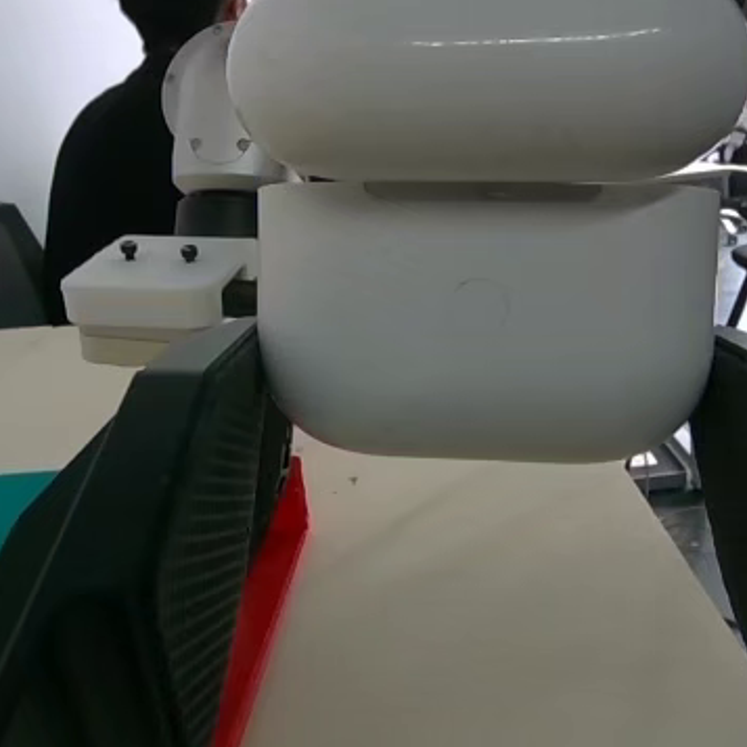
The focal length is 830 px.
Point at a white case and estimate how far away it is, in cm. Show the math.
Location: (494, 208)
Edge pixels: (258, 322), (712, 322)
Apparent size = 712 − 258 = 454 px
True size ≈ 4.9 cm
Distance = focal length × true size ÷ apparent size = 830 × 4.9 ÷ 454 = 9.0 cm
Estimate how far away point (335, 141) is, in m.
0.079
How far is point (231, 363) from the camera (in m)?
0.082
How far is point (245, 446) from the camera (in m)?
0.085
